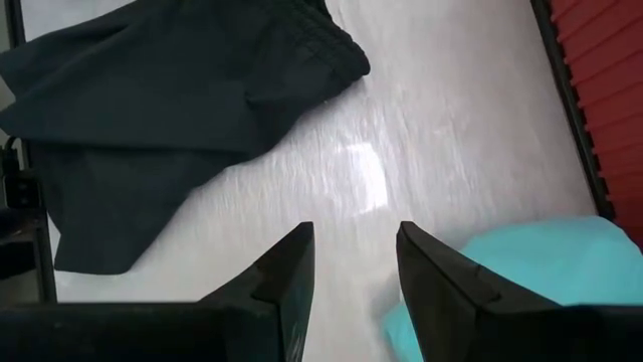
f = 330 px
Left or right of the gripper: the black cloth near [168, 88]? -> From the hand's current position, the black cloth near [168, 88] is to the left.
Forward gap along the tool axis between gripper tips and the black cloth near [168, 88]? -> Only counting the approach direction, the black cloth near [168, 88] is forward of the fingertip plane by 0.350 meters.
